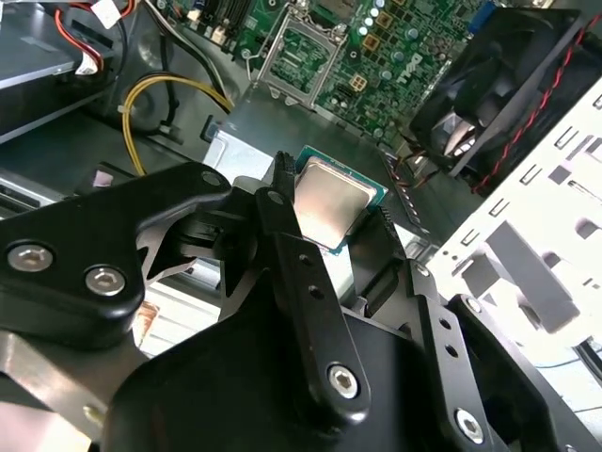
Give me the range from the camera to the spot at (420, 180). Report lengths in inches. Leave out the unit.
10.8
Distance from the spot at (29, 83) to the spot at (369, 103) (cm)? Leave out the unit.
24.5
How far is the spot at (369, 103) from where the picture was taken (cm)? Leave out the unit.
32.2
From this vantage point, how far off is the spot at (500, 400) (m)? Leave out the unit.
0.093
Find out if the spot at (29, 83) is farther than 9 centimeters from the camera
yep
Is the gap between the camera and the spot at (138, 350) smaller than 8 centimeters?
yep
